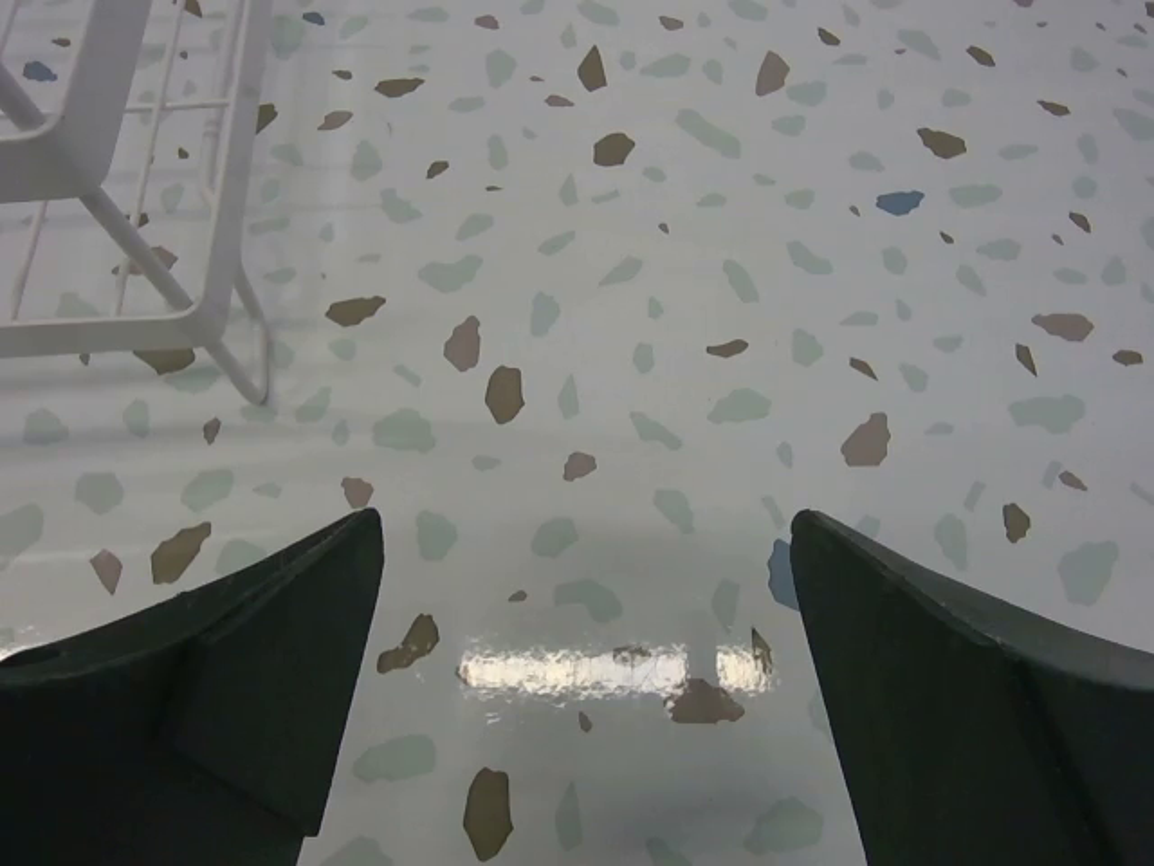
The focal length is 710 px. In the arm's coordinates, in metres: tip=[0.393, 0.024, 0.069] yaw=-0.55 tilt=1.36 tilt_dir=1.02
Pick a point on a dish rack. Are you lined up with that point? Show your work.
Dish rack: pixel (58, 152)
Going straight down, the gripper lands at: (583, 601)
Offset right in the image ≈ -0.095 m
Offset up in the image ≈ 0.050 m
Image right, in the arm's axes = (cos(yaw), sin(yaw)) = (cos(-0.55), sin(-0.55)) = (0.853, -0.523)
Image up, in the arm's axes = (-sin(yaw), cos(yaw)) = (0.523, 0.853)
Move = offset right * image right + offset up * image up = -0.095 * (0.853, -0.523) + 0.050 * (0.523, 0.853) = (-0.055, 0.092) m
Target = tip + move = (0.393, 0.024) + (-0.055, 0.092) = (0.338, 0.116) m
Distance to move = sqrt((-0.055)^2 + 0.092^2) = 0.107 m
Lined up (within 0.02 m)? 0.107 >= 0.02, so no
